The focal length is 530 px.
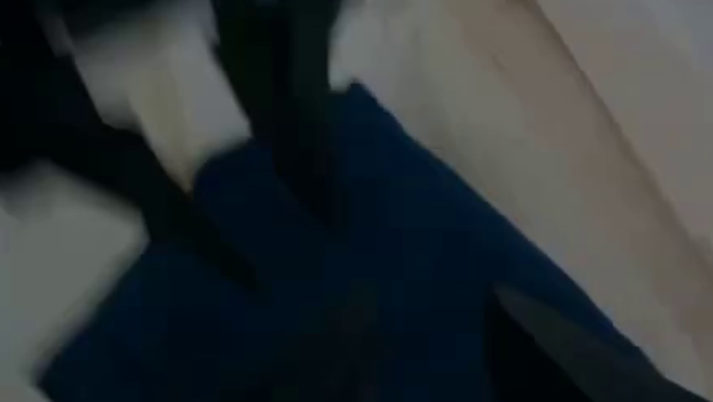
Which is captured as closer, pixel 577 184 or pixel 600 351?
pixel 600 351

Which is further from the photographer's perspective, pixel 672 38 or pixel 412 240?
pixel 672 38

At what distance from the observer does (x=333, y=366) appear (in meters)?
0.069

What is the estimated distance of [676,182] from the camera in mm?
207

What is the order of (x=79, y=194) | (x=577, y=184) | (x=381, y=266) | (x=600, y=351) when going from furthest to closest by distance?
(x=79, y=194) > (x=577, y=184) > (x=381, y=266) > (x=600, y=351)

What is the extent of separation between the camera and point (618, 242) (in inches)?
8.04

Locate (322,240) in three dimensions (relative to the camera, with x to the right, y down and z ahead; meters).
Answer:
(-0.012, 0.013, 0.183)

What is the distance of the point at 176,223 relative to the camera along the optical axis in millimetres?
146

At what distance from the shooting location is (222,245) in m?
0.161

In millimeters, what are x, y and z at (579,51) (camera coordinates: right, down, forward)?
(101, -67, 238)

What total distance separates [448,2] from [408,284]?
0.158 m

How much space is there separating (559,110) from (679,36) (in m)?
0.063

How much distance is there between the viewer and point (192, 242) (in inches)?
5.99

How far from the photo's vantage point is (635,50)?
232 millimetres

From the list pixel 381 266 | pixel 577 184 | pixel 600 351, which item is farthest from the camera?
pixel 577 184

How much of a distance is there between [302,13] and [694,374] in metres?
0.178

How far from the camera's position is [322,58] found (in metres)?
0.154

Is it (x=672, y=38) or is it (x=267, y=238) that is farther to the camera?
(x=672, y=38)

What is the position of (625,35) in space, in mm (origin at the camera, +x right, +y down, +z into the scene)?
(121, -75, 236)

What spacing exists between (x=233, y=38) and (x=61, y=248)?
0.177m

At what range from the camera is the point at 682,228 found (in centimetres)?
20.0

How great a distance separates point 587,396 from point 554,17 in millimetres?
224

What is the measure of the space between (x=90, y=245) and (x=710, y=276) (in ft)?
0.885
